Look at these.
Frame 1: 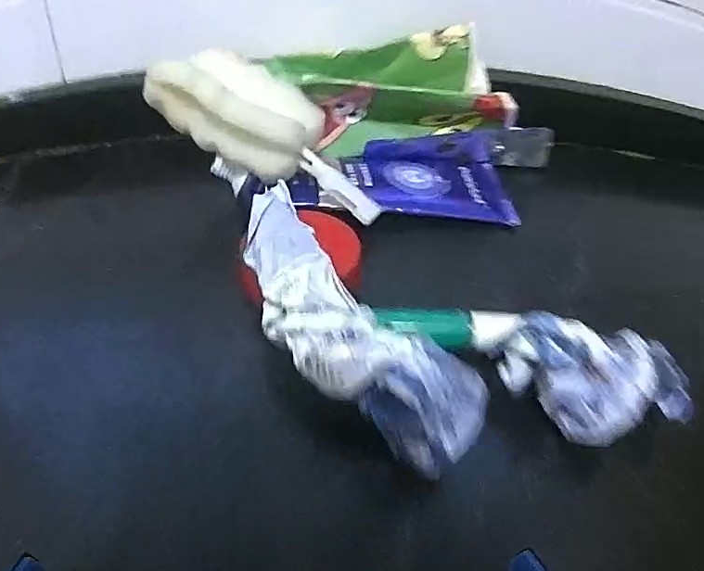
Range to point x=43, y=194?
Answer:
27.1 centimetres.
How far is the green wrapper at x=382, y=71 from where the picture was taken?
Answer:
30.2 centimetres.
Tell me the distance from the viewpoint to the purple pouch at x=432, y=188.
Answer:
27.7 centimetres.
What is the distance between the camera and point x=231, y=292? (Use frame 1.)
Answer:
22.0 centimetres.
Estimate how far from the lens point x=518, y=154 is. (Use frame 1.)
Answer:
30.0 centimetres.
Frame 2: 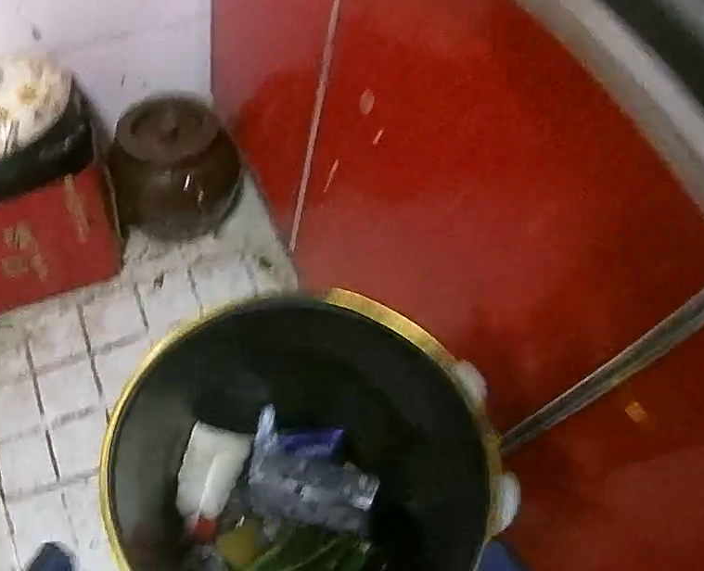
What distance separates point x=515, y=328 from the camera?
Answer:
34.9 centimetres.
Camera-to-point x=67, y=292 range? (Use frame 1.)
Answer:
21.7 centimetres.
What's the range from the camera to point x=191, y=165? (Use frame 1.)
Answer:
28.7 centimetres.
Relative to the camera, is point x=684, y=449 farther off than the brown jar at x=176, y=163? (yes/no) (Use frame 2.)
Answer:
No.
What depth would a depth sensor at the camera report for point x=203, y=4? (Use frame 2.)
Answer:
70.2 centimetres.
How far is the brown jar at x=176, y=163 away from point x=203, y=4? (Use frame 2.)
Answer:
23.6 centimetres.
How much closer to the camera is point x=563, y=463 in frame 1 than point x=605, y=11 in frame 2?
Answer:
5.6 centimetres.
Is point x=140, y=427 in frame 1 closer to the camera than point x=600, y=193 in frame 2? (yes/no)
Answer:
Yes.
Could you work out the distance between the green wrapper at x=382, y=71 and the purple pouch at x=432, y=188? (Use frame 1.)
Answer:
7.7 centimetres.
